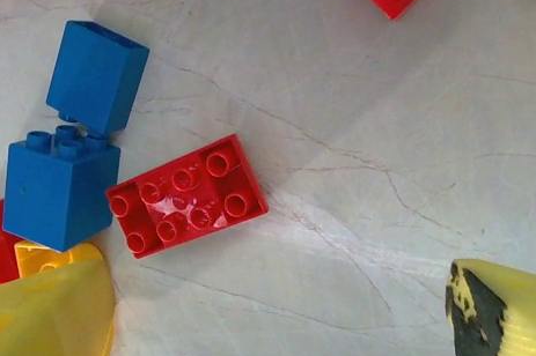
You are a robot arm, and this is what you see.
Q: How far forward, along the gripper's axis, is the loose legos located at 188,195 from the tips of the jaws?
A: 0.074 meters
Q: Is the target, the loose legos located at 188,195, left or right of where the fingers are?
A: left
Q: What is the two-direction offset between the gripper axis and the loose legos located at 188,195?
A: 0.034 meters to the left, 0.033 meters down
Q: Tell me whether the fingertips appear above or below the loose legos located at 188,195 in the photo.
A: below
